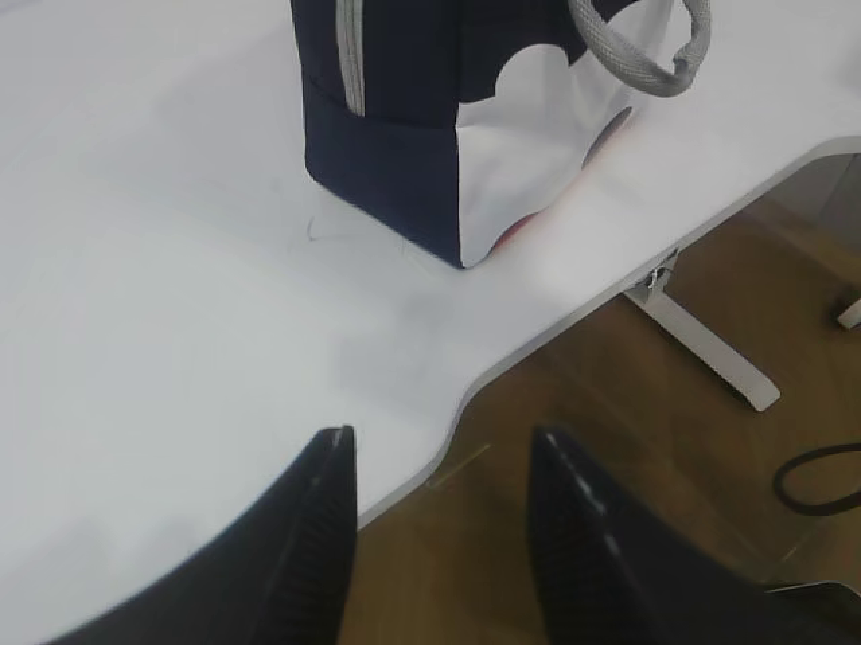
- What's the lateral misalignment of the grey webbing handle relative to the jaws? Report lengths in inches. No need to be exact.
- Right by 3 inches.
- Along the hand's own axes, what displacement gets it to the bag @ x=455, y=113? Report lengths in inches. No need to be exact.
- Right by 0 inches; up by 2 inches; forward by 10 inches.
- how far is the grey webbing handle in front of gripper along the direction its pointing
Report lengths in inches. No need to be exact.
- ~10 inches.
